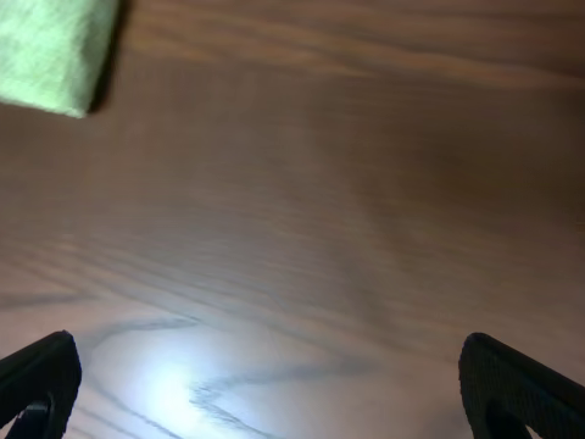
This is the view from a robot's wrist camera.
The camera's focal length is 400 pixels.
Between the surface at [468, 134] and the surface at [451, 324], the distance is 0.115 meters.
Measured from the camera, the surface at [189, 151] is 0.270 meters away.
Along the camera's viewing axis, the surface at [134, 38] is 0.286 meters out.
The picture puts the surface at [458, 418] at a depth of 0.232 meters.
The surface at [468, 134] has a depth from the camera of 0.250 meters.
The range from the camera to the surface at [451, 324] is 0.238 meters.
